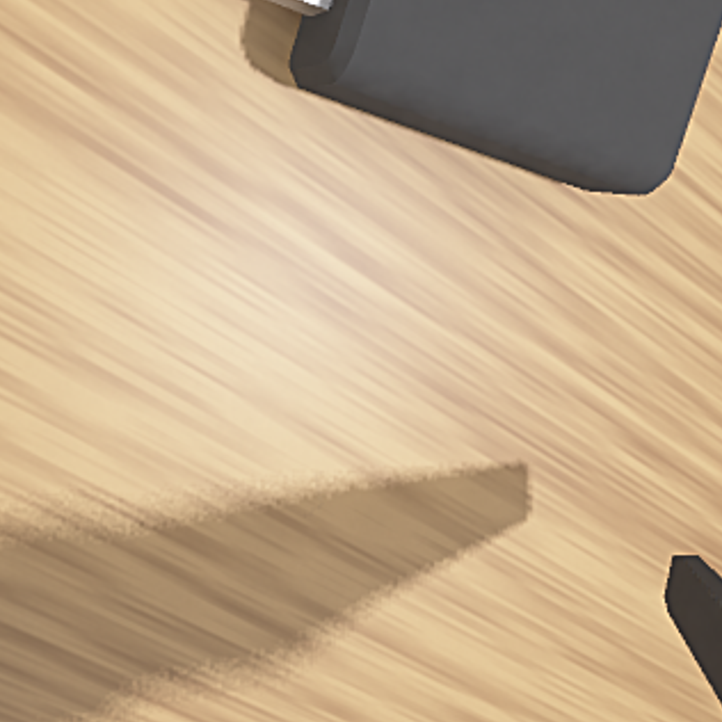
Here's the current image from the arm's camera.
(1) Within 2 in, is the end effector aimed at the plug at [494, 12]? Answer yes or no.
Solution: no
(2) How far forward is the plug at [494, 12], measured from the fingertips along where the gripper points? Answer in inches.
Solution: 0.5 in
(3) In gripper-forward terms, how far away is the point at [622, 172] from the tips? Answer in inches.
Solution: 0.6 in
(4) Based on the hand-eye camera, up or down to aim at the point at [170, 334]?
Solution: up
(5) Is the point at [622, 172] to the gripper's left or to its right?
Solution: right
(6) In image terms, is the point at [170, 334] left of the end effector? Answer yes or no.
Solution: yes
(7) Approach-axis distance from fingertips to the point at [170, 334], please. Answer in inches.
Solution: 0.6 in
